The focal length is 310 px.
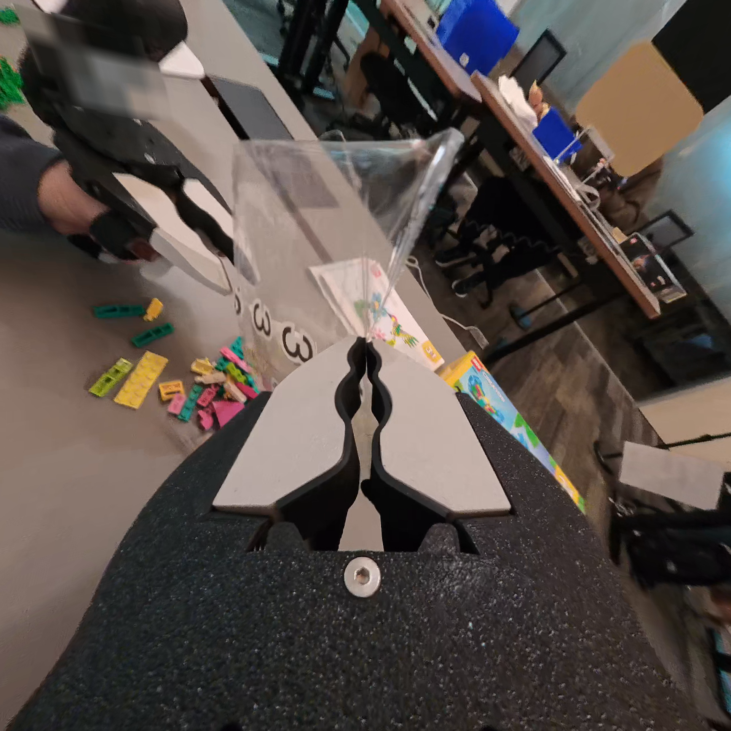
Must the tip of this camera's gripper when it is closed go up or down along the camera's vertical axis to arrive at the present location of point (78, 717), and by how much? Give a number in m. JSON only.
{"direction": "down", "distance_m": 0.052}

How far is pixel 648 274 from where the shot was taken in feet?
4.37

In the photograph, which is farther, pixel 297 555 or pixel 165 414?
pixel 165 414

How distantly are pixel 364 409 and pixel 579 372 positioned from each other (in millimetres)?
3241

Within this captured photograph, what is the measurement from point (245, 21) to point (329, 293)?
310.4cm

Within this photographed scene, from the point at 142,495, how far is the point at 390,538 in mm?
220

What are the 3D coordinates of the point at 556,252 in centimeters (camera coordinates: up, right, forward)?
(61.1, 103.4, 166.1)

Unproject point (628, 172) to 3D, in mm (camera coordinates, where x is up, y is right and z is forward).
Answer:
(701, 954, 1113)

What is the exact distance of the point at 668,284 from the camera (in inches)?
50.42

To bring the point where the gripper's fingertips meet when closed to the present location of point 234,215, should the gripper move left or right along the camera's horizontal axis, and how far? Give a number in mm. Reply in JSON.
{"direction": "left", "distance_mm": 69}

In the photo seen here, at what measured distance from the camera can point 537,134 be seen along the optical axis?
139.3cm

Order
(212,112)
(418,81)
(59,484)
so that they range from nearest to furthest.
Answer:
(59,484), (212,112), (418,81)

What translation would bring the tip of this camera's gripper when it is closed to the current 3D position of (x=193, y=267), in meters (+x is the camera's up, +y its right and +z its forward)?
(0.057, -0.119, 0.067)

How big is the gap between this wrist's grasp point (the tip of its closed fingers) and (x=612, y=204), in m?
1.98

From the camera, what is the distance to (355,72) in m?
2.37

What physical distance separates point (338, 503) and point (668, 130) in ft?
5.19

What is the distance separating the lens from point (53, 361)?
22.6 cm

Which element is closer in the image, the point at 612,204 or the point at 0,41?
the point at 0,41

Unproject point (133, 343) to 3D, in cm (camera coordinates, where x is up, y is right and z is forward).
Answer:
(1.8, -19.6, 26.0)

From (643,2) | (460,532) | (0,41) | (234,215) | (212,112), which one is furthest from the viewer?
(643,2)

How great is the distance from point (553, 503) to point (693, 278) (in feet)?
12.71

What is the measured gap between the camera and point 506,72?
2.79m

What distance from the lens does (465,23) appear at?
1.42m

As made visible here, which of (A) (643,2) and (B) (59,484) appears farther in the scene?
(A) (643,2)

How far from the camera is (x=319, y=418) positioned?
85 millimetres

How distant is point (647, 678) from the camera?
43 mm

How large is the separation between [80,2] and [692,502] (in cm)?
283.4
